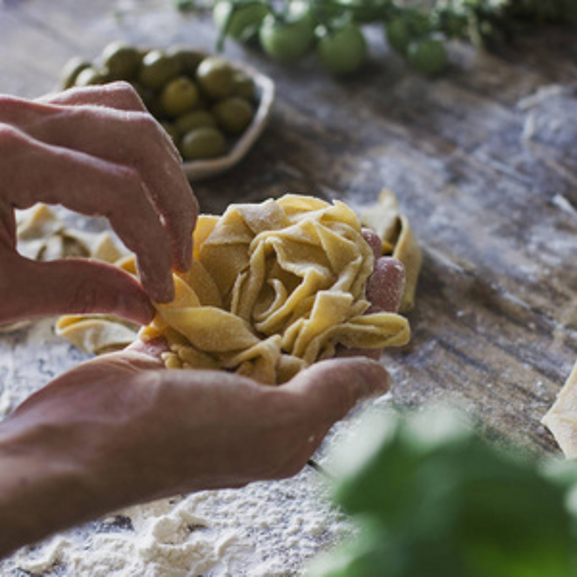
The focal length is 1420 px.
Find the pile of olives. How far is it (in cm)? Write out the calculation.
Position in the image: (177, 93)
Edges: (74, 58), (250, 120)
Size in pixels = sqrt((250 - 74)^2 + (120 - 58)^2) = 187 px
Physical size ≈ 10.0 cm
Depth = focal length * physical size / size in pixels = 1420 * 10.0 / 187 = 75.9 cm
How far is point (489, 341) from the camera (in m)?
0.645
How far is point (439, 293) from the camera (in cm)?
67.2
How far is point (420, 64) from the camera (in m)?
0.822
